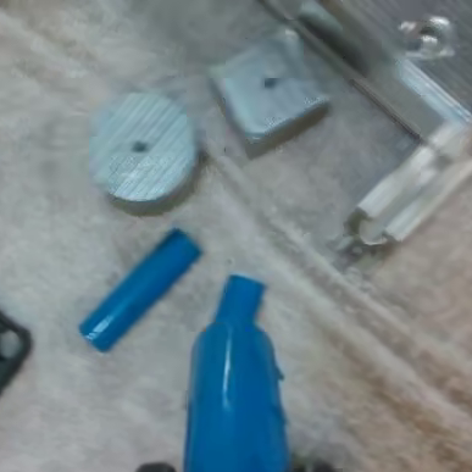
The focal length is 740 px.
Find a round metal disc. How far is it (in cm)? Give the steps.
Position in the image: (144, 140)
Edge pixels: (144, 94), (144, 207)
Span in the image = 207 - 94 = 113 px
Physical span ≈ 5.0 cm
Depth = focal length * physical span / span in the image = 740 * 5.0 / 113 = 32.7 cm
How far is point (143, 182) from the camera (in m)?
0.325
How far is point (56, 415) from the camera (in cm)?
34.5
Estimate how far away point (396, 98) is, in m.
0.315
